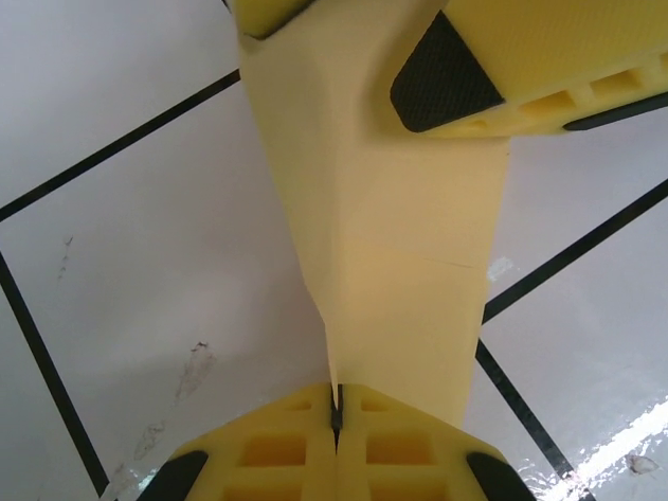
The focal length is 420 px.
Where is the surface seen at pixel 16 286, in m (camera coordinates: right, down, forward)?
(-0.090, 0.010, 0.117)

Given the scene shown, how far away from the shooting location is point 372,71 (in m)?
0.127

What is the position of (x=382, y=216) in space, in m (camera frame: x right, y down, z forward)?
(0.013, -0.009, 0.115)

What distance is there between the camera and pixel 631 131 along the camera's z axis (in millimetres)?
121

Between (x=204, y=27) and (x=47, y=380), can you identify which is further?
(x=204, y=27)

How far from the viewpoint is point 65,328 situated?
0.374 ft

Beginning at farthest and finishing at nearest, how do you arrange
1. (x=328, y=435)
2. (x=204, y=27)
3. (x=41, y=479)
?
1. (x=204, y=27)
2. (x=41, y=479)
3. (x=328, y=435)

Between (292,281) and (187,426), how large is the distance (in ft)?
0.152

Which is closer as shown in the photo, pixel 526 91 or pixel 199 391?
pixel 526 91

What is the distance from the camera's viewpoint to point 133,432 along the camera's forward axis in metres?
0.107

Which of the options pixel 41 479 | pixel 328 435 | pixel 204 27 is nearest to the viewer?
pixel 328 435

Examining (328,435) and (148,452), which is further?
(148,452)

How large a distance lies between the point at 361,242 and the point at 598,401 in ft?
0.239

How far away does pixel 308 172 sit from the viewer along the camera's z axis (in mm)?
121

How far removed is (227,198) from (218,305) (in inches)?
1.21

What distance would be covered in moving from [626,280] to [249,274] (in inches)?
4.02

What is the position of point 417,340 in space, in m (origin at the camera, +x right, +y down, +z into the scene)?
(0.021, 0.023, 0.107)

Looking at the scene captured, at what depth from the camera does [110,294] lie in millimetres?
116

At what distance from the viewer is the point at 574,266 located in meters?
0.113

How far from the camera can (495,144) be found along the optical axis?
0.119 meters

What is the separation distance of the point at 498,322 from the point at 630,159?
0.204 feet

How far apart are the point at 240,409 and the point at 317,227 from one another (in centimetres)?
5.2

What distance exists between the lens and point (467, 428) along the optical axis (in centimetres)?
10.5
